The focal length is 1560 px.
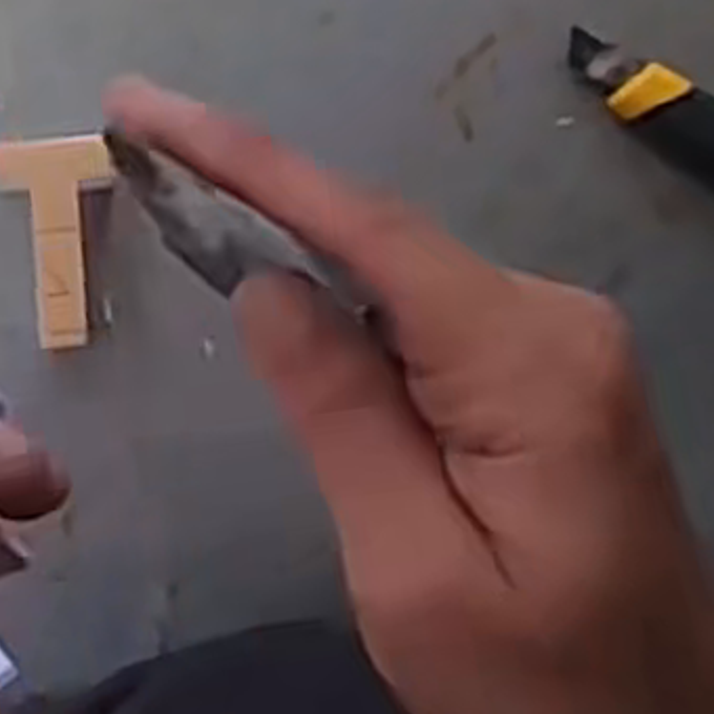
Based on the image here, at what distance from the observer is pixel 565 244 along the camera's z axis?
2.301 feet

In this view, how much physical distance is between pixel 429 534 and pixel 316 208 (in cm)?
5.8

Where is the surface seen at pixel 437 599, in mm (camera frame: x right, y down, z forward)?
(14, 41, 266)

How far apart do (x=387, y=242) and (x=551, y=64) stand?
1.519ft

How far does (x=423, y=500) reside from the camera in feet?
0.876

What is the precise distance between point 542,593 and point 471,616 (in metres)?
0.013

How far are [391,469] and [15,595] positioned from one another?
1.416 feet

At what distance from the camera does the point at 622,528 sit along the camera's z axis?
261mm

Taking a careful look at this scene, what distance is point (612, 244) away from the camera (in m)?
0.717

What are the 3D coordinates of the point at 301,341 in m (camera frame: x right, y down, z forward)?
(-0.010, -0.003, 0.271)

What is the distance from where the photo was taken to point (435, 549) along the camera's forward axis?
266mm

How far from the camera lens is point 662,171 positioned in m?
0.717

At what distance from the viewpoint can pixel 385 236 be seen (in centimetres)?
26.0

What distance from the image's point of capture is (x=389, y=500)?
26.8 centimetres

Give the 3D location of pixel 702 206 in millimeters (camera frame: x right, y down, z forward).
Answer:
(155, -68, 723)

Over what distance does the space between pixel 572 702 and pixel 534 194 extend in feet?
1.468

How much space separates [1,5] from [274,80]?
12.2 centimetres

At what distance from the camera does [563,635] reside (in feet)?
0.866
